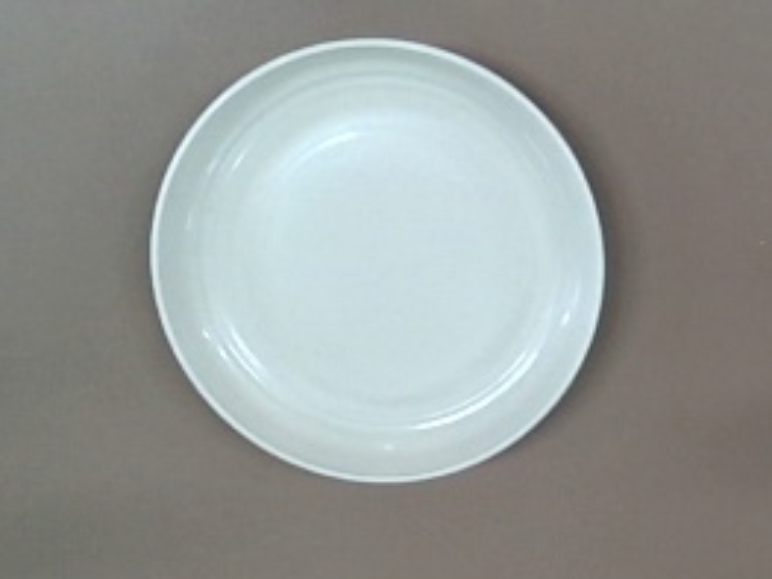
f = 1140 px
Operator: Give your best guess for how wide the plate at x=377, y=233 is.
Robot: Approx. 8 inches.
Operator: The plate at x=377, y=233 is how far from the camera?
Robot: Approx. 20 inches.
